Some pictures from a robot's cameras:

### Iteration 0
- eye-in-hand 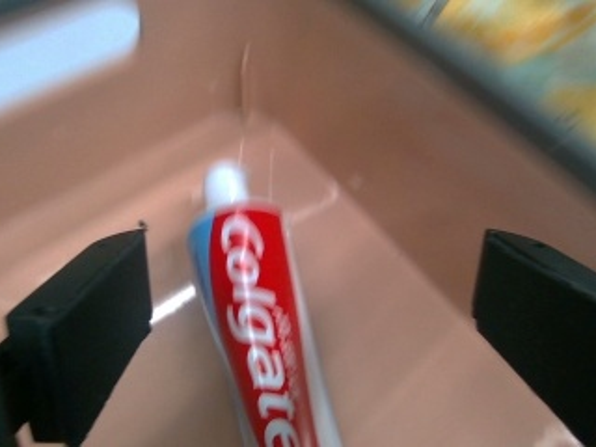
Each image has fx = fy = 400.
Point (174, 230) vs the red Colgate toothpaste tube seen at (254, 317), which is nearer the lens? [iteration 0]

the red Colgate toothpaste tube seen at (254, 317)

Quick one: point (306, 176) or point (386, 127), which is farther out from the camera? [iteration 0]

point (306, 176)


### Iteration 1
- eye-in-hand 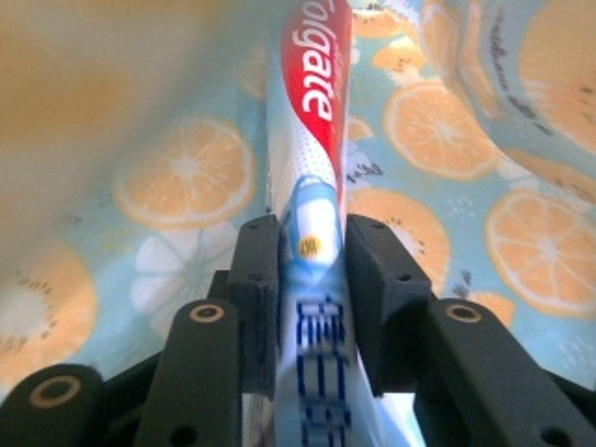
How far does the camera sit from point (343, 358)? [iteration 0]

around 15.4 cm

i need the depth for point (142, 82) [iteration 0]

around 16.1 cm

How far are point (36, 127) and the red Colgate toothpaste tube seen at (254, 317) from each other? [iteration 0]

around 11.5 cm

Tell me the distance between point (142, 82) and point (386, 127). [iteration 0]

around 9.9 cm

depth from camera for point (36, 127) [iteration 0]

around 14.9 cm

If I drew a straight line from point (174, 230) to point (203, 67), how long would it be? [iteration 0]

around 7.1 cm

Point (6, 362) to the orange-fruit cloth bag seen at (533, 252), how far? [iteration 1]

around 17.4 cm

